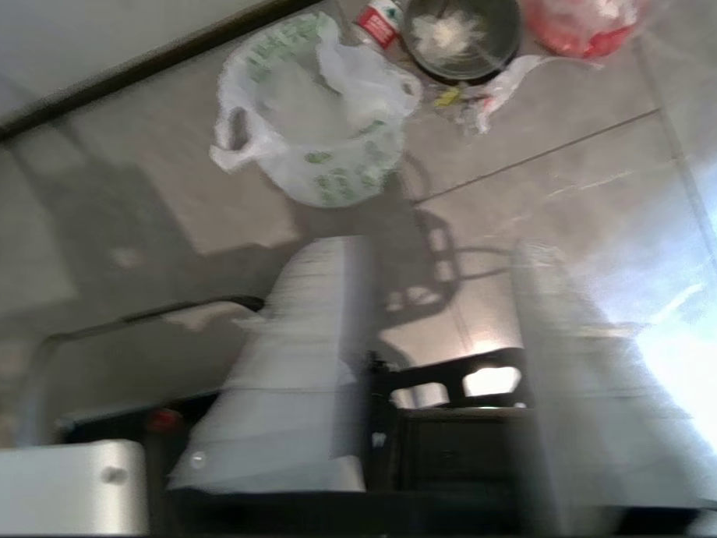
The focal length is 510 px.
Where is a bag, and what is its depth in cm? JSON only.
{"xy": [326, 162], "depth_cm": 65.7}
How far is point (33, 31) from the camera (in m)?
0.66
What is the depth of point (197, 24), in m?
0.78
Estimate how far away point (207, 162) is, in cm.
83.5
